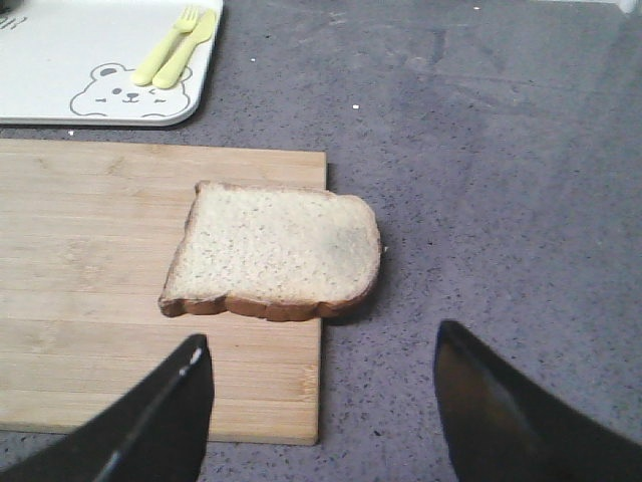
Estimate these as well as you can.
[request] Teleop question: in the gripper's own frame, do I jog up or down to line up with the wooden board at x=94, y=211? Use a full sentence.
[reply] To aim directly at the wooden board at x=94, y=211, the end effector must shift, in its own frame, down.
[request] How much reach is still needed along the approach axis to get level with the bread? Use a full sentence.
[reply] The forward offset of the bread from the gripper's fingertips along the tool axis is 20.8 cm.
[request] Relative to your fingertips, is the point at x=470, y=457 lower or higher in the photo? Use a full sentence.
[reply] In the photo, the point at x=470, y=457 appears lower than the fingertips.
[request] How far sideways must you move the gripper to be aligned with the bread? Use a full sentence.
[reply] For the fingers to line up with the bread, the hand should shift 3.1 cm to the left.
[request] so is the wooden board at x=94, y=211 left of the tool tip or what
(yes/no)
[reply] Yes.
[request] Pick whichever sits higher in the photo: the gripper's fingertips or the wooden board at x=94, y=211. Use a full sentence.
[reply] In the photo, the wooden board at x=94, y=211 appears higher than the gripper's fingertips.
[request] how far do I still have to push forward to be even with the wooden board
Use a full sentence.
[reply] Moving straight along its axis, the tool tip reaches the level of the wooden board after 25.8 cm.
